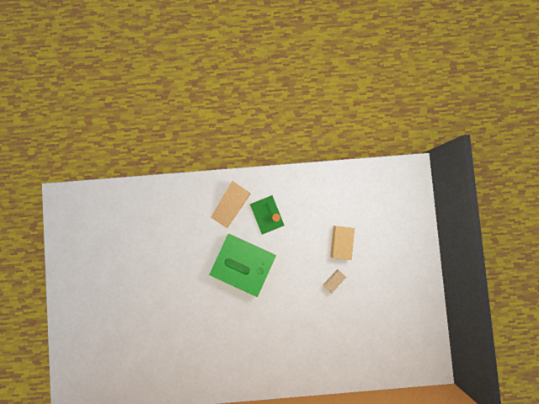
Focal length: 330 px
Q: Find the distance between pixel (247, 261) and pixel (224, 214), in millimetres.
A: 182 mm.
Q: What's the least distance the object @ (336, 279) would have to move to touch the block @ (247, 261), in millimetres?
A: 191 mm.
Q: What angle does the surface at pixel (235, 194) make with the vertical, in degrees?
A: 66 deg.
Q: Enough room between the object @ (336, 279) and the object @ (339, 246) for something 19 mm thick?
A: Yes.
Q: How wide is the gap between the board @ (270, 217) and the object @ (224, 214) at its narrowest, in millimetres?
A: 17 mm.
